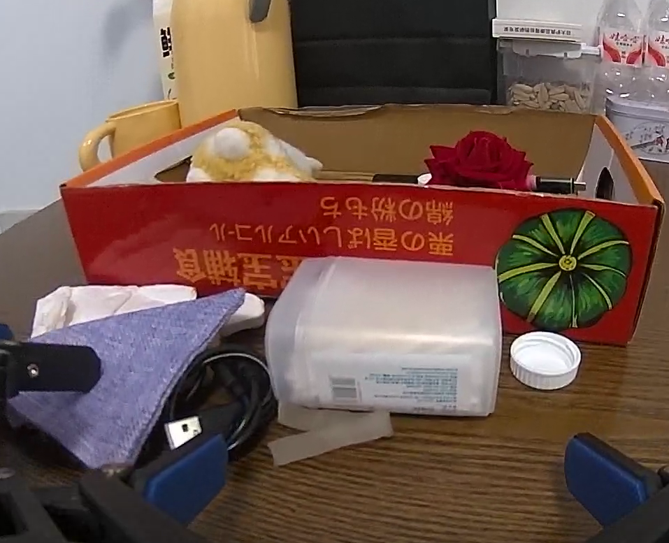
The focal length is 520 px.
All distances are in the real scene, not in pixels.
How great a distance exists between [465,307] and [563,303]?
5.9 centimetres

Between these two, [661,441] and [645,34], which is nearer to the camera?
[661,441]

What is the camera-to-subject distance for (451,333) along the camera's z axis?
6.74 inches

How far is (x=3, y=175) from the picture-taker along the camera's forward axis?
3.644 feet

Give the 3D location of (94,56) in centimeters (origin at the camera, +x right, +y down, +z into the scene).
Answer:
(-47.4, -42.0, 87.5)

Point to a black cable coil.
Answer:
(224, 397)

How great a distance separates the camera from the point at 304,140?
1.521 ft

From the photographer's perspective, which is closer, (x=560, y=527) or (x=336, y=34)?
(x=560, y=527)

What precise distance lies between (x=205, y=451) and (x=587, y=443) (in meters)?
0.094

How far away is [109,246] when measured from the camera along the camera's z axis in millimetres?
293

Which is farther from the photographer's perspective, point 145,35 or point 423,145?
point 145,35

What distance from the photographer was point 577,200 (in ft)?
0.617

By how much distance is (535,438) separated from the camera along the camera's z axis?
171 millimetres

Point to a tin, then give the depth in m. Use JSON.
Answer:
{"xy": [651, 135], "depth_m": 0.490}

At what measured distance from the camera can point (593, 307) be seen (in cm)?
20.6

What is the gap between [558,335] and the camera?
0.219 metres

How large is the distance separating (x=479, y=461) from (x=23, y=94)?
121.2cm

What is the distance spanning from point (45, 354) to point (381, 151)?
336mm

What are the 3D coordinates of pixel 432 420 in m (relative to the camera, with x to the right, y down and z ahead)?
(0.036, 0.056, 0.187)
